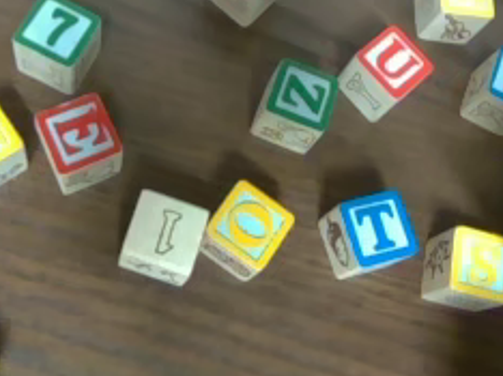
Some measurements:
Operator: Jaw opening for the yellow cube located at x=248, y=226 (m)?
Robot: 0.029
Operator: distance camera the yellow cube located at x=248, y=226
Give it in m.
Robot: 0.296
